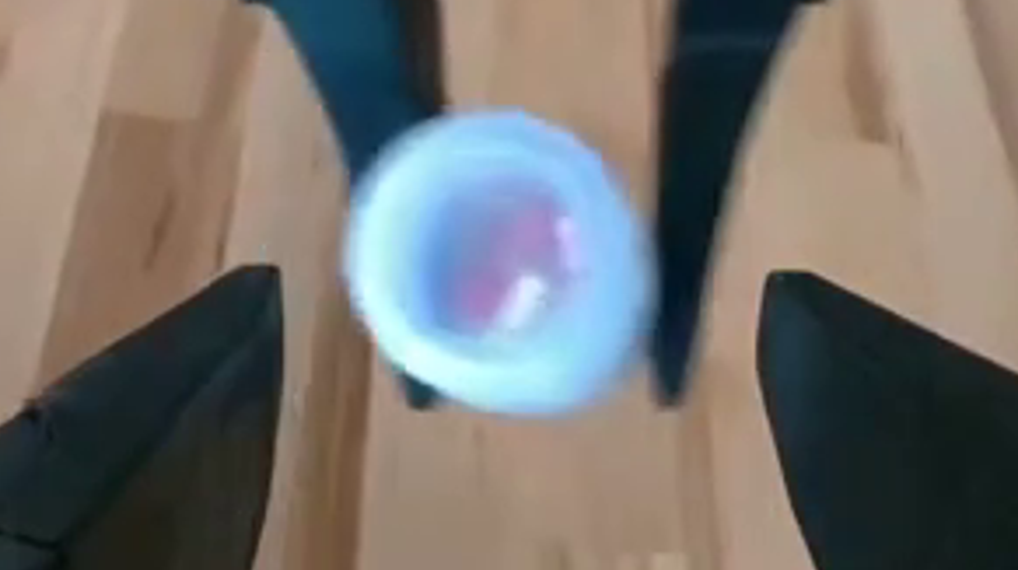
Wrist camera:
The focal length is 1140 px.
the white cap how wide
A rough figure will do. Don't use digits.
four centimetres

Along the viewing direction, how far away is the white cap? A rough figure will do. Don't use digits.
thirteen centimetres

